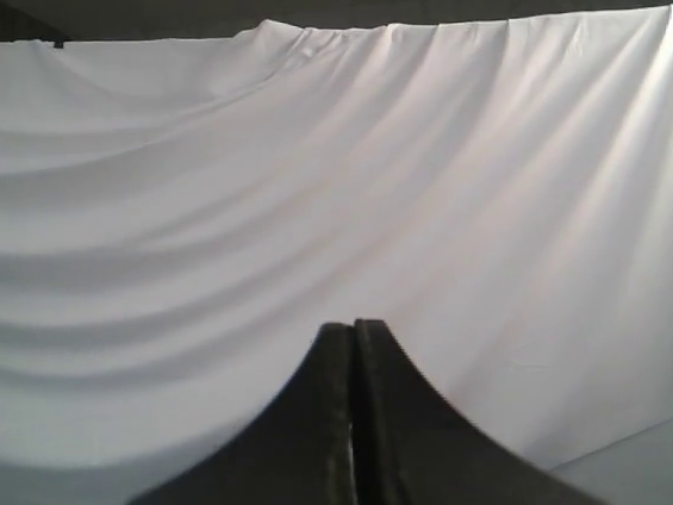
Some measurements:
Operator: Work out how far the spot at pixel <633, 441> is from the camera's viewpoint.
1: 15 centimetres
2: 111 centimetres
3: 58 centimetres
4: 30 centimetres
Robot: 2
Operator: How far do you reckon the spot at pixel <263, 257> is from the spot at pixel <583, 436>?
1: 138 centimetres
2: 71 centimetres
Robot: 2
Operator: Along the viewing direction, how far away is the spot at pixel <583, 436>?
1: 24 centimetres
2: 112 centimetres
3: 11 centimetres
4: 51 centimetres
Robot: 2
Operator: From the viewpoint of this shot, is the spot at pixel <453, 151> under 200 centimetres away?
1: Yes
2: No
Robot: 1
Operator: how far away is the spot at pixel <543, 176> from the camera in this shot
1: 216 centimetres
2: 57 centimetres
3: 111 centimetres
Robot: 3
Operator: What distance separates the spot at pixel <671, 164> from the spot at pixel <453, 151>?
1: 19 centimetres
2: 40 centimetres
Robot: 2
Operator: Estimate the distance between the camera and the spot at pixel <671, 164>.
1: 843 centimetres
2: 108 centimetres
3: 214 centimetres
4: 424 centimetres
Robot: 2
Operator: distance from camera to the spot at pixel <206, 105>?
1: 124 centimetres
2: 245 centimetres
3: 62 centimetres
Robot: 1
